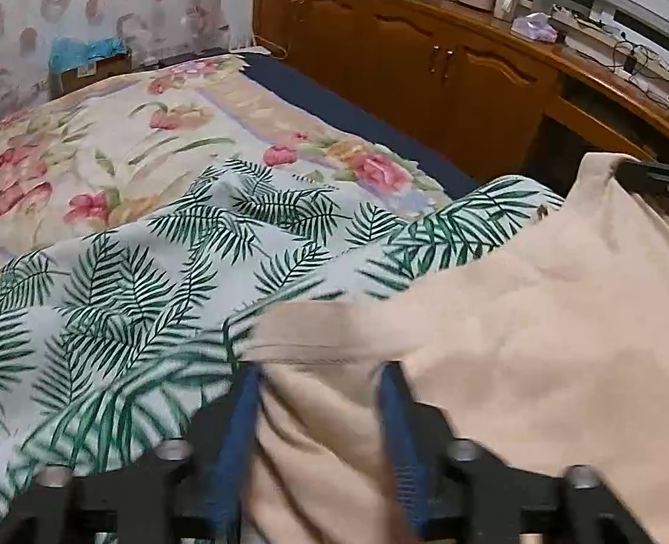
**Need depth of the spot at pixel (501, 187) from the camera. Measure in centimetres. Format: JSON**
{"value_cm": 28.9}

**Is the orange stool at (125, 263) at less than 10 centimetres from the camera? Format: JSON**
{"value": null}

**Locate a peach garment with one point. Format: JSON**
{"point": [559, 333]}

